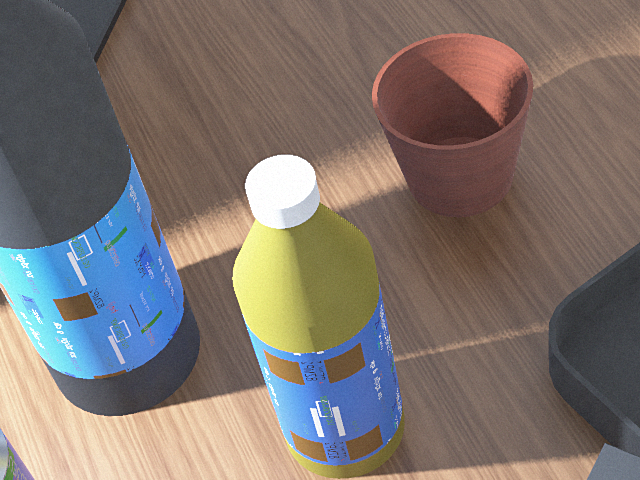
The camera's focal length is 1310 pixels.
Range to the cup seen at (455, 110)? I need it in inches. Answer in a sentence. The cup seen at (455, 110) is at a depth of 31.9 inches.
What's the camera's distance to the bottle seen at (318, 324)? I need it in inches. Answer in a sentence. The distance between the lens and the bottle seen at (318, 324) is 22.9 inches.
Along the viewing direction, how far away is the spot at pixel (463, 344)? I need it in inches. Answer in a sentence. The camera is separated from the spot at pixel (463, 344) by 28.9 inches.
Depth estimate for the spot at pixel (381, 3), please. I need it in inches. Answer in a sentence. The spot at pixel (381, 3) sits 36.1 inches from the camera.
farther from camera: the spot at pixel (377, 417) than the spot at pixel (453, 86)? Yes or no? No
